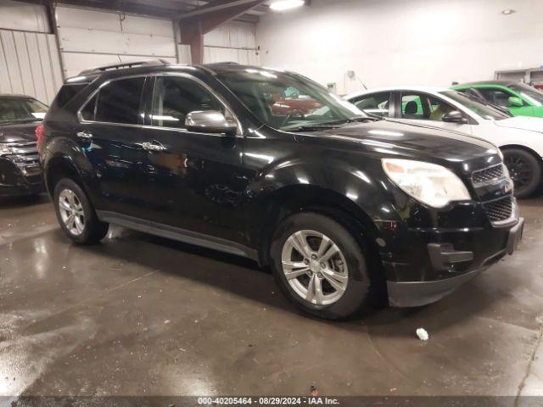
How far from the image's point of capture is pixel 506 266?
3.33 m

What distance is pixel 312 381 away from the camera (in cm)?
212

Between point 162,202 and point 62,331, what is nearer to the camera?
point 62,331

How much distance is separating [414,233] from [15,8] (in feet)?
35.4

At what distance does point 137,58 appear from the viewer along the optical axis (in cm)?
1224

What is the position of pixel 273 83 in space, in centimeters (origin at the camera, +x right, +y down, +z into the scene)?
(2, -95, 333)

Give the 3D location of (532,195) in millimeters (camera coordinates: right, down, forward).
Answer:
(3328, -103, 5398)

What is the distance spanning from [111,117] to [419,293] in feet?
9.16

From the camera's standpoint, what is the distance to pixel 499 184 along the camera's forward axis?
2512 millimetres

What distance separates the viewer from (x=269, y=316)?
2.76 metres

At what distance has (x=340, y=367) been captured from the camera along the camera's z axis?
2.22 meters

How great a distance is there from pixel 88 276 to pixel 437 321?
106 inches

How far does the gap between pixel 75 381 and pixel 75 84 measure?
285 cm

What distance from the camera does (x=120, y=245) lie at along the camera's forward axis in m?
4.24

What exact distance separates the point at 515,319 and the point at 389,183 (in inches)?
48.9

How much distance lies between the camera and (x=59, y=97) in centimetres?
414

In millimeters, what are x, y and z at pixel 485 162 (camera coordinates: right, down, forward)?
(1267, -243, 2504)

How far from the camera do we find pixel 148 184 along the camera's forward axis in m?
3.29

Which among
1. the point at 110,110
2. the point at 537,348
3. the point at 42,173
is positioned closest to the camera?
the point at 537,348

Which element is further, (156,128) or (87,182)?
(87,182)

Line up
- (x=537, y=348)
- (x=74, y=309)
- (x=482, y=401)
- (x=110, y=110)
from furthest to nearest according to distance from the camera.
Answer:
(x=110, y=110), (x=74, y=309), (x=537, y=348), (x=482, y=401)

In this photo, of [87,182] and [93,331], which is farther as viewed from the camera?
[87,182]

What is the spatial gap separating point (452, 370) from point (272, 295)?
1291mm
